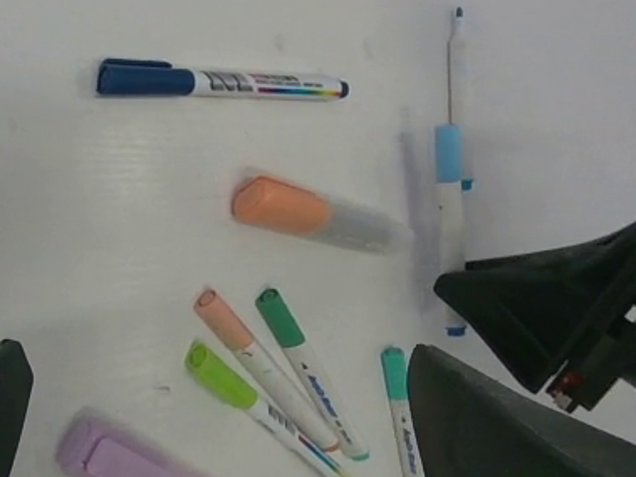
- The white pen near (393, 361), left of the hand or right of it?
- My answer: right.
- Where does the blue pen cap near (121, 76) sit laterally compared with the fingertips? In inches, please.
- From here, 1.6 in left.
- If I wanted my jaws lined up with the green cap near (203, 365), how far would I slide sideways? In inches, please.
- About 0.4 in left.
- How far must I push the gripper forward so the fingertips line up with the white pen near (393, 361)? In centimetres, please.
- Looks like 12.5 cm.
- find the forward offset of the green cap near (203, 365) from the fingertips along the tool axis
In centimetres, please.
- It's 7.1 cm.
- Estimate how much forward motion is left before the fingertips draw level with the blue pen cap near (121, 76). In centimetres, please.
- Approx. 13.5 cm.
